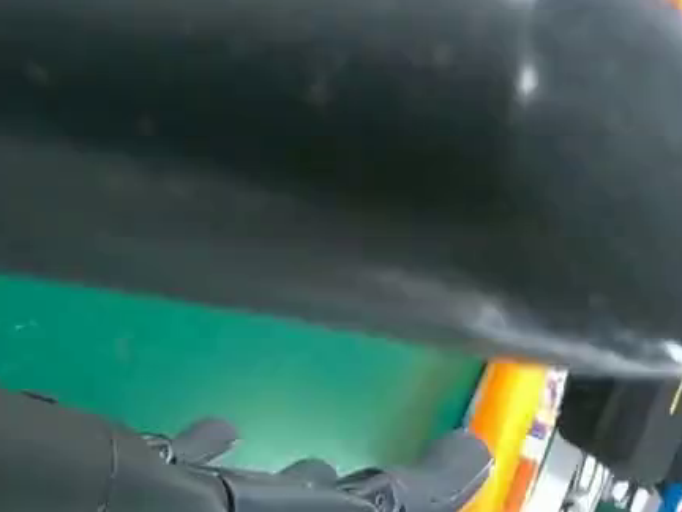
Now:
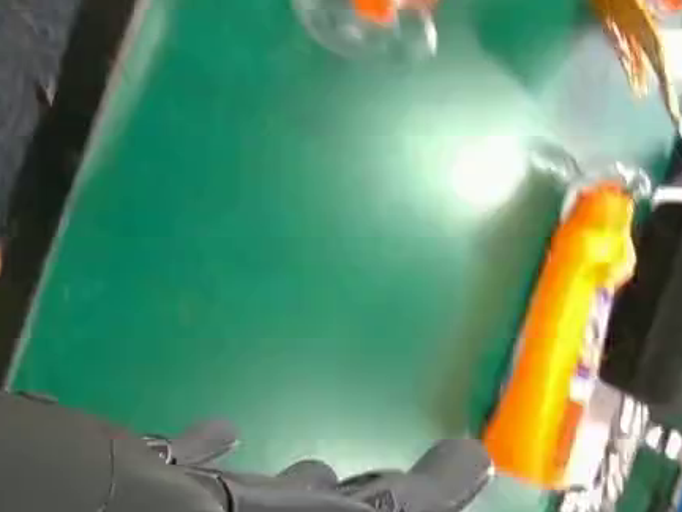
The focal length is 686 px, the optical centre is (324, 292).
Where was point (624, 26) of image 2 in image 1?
hidden
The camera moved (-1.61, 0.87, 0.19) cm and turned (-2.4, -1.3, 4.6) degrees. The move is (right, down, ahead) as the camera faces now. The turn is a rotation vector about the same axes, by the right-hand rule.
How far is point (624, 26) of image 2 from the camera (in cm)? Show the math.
Same point in image 1: hidden, so can't triangulate
Depth by eye: about 58.7 cm
